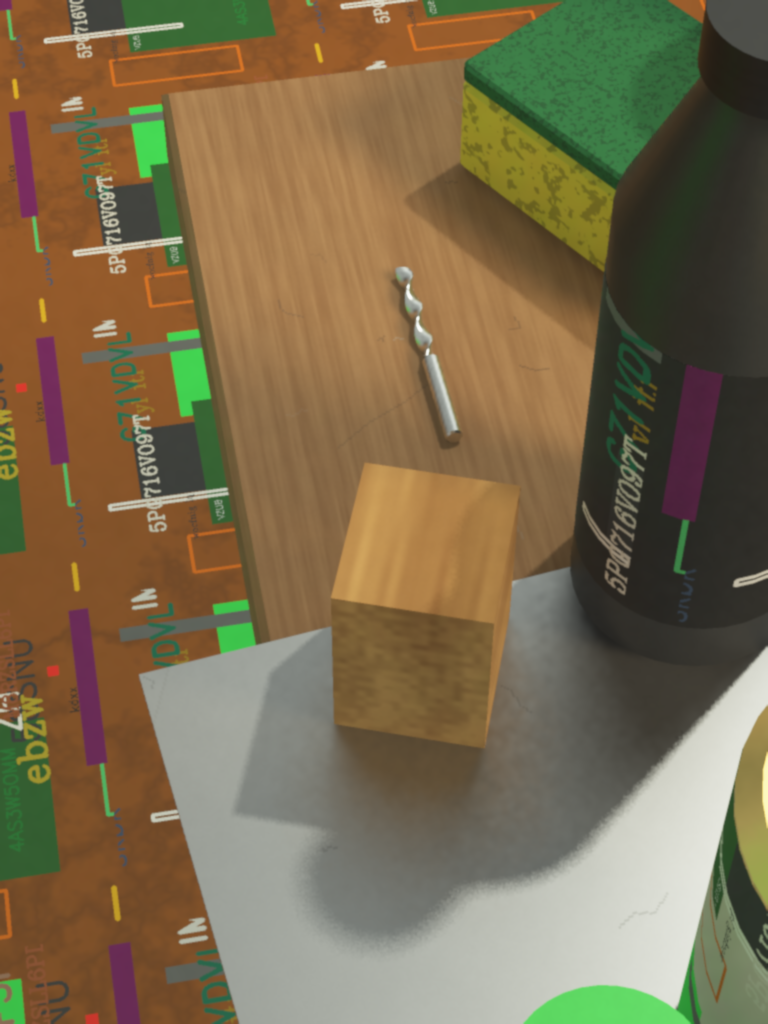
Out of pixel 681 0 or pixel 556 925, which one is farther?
pixel 681 0

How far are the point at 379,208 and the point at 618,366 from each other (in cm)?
16.9

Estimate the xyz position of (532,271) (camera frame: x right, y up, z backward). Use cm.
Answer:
(3.9, 6.4, -58.4)

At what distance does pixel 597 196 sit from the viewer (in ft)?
1.854

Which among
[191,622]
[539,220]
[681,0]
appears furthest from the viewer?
[681,0]

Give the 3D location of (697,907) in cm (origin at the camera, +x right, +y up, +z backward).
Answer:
(6.6, -8.4, -46.7)

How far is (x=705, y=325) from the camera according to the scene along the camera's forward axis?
16.45 inches

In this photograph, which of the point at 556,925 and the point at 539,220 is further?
the point at 539,220

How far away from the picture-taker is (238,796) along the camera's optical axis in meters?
0.483

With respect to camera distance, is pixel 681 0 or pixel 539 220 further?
pixel 681 0

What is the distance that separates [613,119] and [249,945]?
23.5 centimetres

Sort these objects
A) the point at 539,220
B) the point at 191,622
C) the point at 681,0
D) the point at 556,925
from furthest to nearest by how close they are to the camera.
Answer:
the point at 681,0 > the point at 191,622 > the point at 539,220 > the point at 556,925

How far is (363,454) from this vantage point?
1.790 ft

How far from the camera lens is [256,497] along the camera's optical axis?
1.762 ft

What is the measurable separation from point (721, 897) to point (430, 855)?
11.1cm

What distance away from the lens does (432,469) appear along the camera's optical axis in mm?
543

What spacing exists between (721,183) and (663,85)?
0.179 metres

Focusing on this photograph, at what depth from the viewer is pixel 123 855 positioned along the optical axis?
115.9 centimetres

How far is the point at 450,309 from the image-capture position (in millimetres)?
576

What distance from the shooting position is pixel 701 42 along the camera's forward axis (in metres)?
0.395

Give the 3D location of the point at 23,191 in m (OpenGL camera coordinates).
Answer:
(-0.240, 0.213, -1.466)

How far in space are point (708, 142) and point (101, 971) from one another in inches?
31.59

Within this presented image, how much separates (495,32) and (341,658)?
1.159 meters
